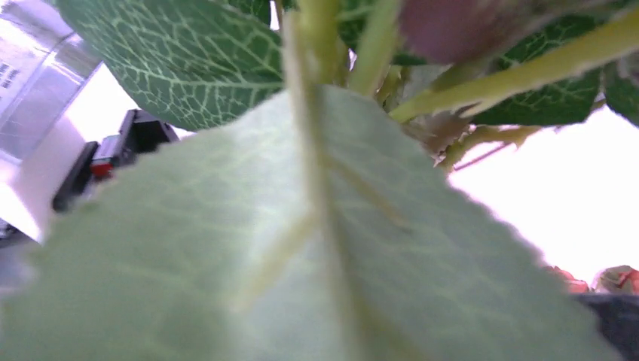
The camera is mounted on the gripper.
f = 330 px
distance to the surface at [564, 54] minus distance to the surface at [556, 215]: -32.6 centimetres
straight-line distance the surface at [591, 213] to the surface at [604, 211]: 1.7 centimetres
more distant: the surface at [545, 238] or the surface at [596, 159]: The surface at [596, 159]
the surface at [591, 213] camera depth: 39.9 centimetres
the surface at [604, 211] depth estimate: 40.0 centimetres
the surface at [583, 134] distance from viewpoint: 47.0 centimetres
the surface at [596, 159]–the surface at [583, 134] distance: 3.9 centimetres
